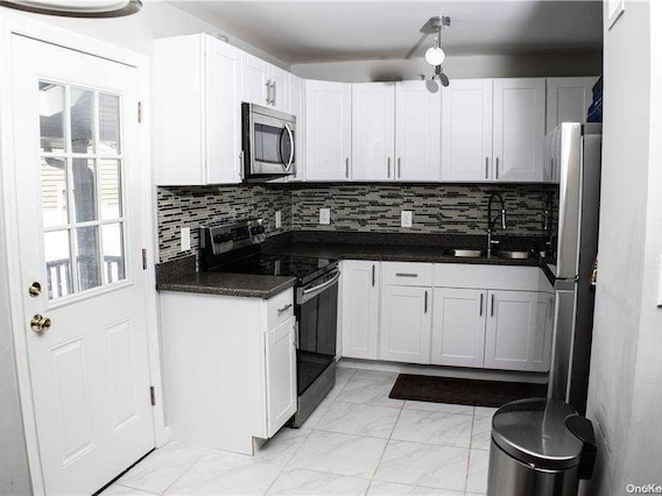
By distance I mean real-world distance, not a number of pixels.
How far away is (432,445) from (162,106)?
2260mm

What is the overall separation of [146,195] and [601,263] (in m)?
2.06

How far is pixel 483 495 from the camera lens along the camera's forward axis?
2.57 meters

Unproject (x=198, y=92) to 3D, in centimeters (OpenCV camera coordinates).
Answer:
(-65, -76, 280)

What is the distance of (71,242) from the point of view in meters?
2.42

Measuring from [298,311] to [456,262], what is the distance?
1.29 metres

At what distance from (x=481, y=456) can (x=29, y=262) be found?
90.6 inches

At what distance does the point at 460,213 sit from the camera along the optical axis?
4432 mm

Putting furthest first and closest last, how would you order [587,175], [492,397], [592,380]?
1. [492,397]
2. [587,175]
3. [592,380]

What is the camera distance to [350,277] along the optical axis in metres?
4.08

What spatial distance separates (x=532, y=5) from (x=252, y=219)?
213 centimetres

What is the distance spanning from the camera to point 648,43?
1.45 meters

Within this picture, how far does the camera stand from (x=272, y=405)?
9.43 ft

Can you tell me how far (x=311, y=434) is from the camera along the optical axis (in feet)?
10.4

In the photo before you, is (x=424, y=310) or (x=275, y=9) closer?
(x=275, y=9)

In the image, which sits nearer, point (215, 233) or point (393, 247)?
point (215, 233)

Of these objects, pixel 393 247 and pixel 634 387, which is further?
pixel 393 247

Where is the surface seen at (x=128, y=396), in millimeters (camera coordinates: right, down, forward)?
(-986, 725, 2781)

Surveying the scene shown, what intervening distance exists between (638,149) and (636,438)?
2.55 ft

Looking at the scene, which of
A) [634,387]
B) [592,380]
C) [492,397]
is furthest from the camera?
[492,397]

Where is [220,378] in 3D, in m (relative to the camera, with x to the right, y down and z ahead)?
(-0.56, 0.67, 2.90)

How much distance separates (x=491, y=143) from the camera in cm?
405

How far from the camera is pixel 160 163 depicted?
2.90 meters
